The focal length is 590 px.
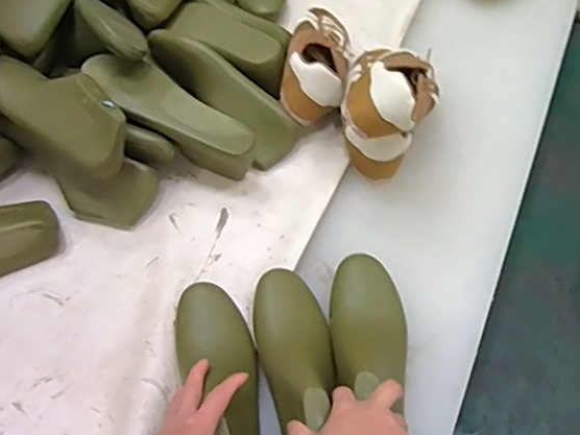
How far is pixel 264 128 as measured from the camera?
804 millimetres

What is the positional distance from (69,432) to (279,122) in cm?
46.1

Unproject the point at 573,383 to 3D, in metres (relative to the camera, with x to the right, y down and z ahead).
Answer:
(0.330, 0.194, 0.678)

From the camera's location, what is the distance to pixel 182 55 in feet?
2.689

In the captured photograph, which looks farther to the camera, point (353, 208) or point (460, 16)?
point (460, 16)

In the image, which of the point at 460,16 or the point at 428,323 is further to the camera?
the point at 460,16

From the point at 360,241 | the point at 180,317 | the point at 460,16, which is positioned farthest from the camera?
the point at 460,16

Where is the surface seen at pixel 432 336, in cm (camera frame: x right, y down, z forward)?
(16.1, 13.5, 65.9)

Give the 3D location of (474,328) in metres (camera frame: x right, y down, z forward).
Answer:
(0.211, 0.127, 0.668)

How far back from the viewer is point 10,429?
2.028ft

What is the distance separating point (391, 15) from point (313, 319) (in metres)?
0.571

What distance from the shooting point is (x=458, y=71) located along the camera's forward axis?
89.2 centimetres

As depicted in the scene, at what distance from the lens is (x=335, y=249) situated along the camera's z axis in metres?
0.729

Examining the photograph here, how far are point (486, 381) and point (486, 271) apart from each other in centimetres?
13.0

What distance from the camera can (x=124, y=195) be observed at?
74.8cm

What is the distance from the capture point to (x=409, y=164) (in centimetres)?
79.7

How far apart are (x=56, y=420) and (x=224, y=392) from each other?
0.722 ft

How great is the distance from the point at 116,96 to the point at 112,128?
7.3 cm

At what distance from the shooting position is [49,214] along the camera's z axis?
28.56 inches

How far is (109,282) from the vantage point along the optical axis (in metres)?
0.718

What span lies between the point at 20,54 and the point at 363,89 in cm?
45.5

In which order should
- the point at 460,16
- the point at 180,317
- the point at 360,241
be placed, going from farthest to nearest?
the point at 460,16
the point at 360,241
the point at 180,317

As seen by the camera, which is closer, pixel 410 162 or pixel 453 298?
pixel 453 298
